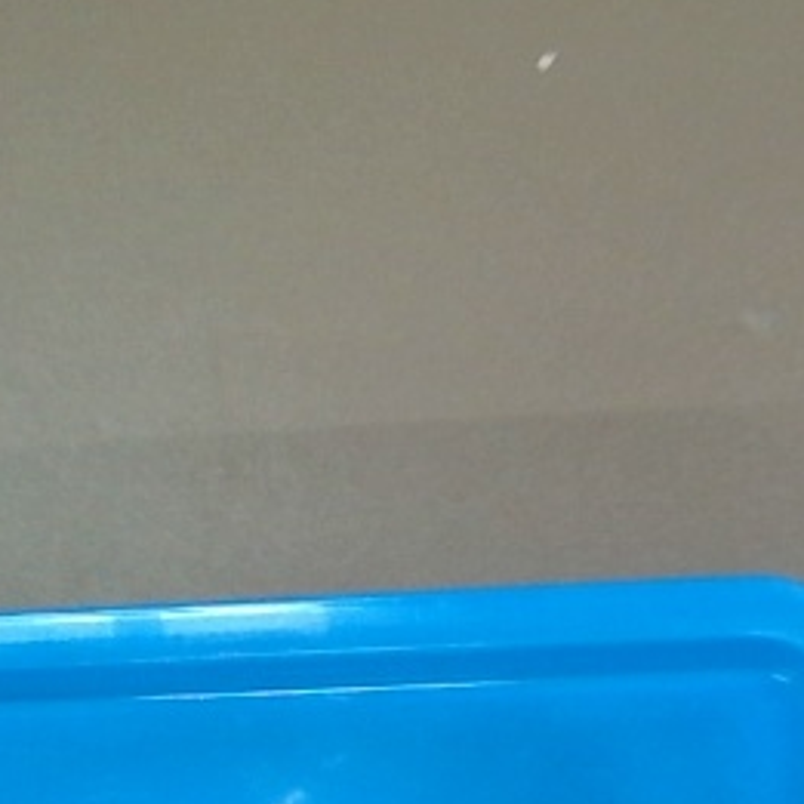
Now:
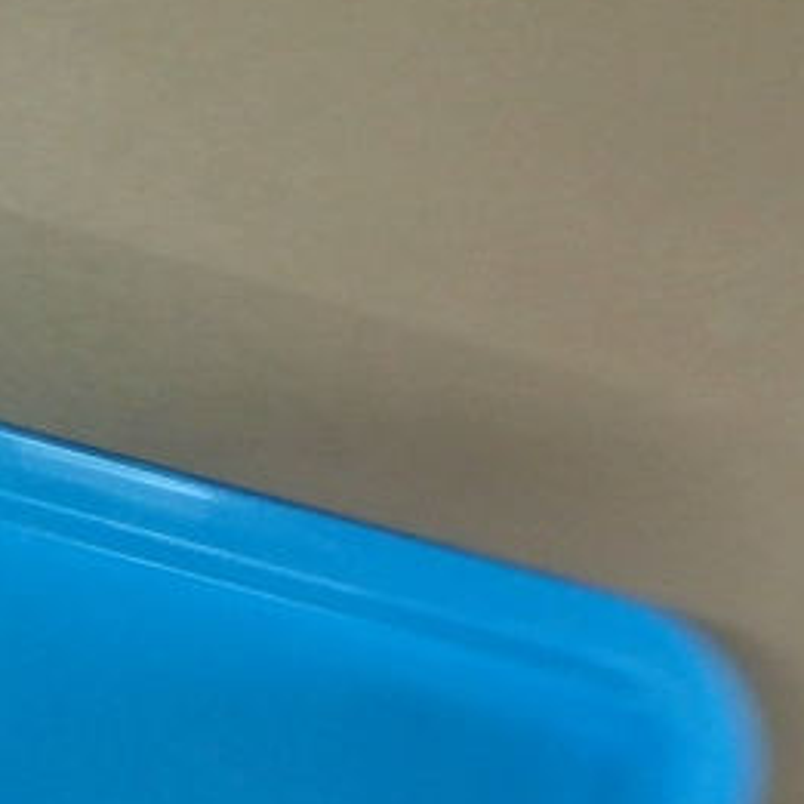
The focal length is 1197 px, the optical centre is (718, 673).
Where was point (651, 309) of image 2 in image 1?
[693, 334]
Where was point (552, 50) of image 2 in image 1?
[546, 153]
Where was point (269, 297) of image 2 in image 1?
[375, 434]
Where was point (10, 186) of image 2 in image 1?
[145, 417]
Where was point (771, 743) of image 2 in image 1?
out of view
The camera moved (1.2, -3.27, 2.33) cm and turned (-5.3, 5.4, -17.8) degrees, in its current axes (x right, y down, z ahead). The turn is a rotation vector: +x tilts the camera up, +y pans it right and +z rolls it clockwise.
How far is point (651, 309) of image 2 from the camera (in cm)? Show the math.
Same point in image 1: (693, 334)
Lens distortion: small
Without the rotation = (693, 334) rotated by (5.3, -5.4, 17.8) degrees = (705, 203)
Parallax in y = 203 − 309 = -106 px
Pixels from centre = 203 − 673 = -470 px
Depth = (focal length × move down − pixels from centre × move ahead) / parallax = (1197 × (-3.27) − (-470) × 2.33) / (-106) = (-3914.19 − (-1095.1)) / (-106) = -2819.09 / (-106) = 26.6 cm
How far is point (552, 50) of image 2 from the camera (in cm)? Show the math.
Same point in image 1: (546, 153)
Lens distortion: small
Without the rotation = (546, 153) rotated by (5.3, -5.4, 17.8) degrees = (616, -38)
Parallax in y = -38 − 50 = -88 px
Pixels from centre = -38 − 673 = -711 px
Depth = (focal length × move down − pixels from centre × move ahead) / parallax = (1197 × (-3.27) − (-711) × 2.33) / (-88) = (-3914.19 − (-1656.63)) / (-88) = -2257.56 / (-88) = 25.7 cm
